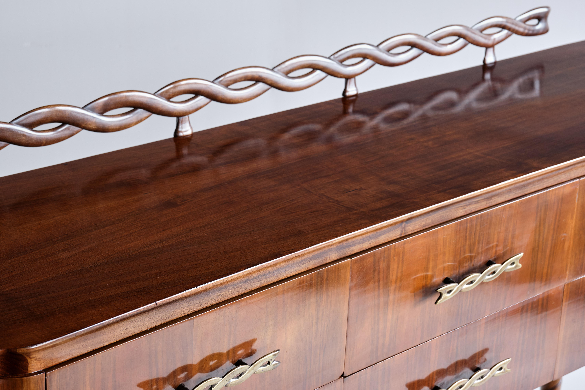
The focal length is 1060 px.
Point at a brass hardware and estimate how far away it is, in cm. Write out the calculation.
Position in the image: (479, 278)
Edge pixels: (434, 302), (523, 254)
Size in the image = √((523 - 434)² + (302 - 254)²) = 101 px
Physical size ≈ 15.3 cm
Depth = focal length · physical size / size in the image = 1060 · 15.3 / 101 = 160.6 cm
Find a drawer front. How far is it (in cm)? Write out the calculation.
Position in the image: (455, 257)
Edge pixels: (348, 329), (573, 215)
Size in the image = √((573 - 348)² + (329 - 215)²) = 252 px
Physical size ≈ 37.7 cm
Depth = focal length · physical size / size in the image = 1060 · 37.7 / 252 = 158.6 cm
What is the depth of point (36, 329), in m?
1.249
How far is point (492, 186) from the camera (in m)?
1.541
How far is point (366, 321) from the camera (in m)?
1.521
